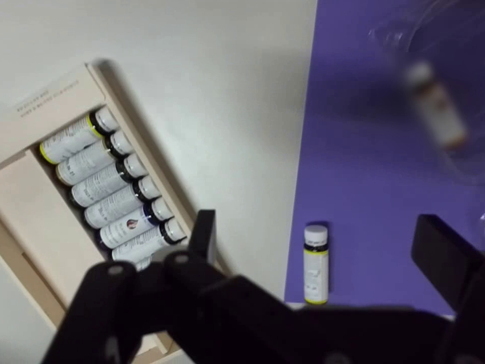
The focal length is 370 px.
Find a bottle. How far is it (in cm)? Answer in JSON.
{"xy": [96, 125], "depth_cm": 33.2}
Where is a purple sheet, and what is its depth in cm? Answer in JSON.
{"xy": [374, 180], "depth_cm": 35.9}
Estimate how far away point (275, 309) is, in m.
0.09
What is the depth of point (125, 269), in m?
0.11
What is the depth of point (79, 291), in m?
0.10
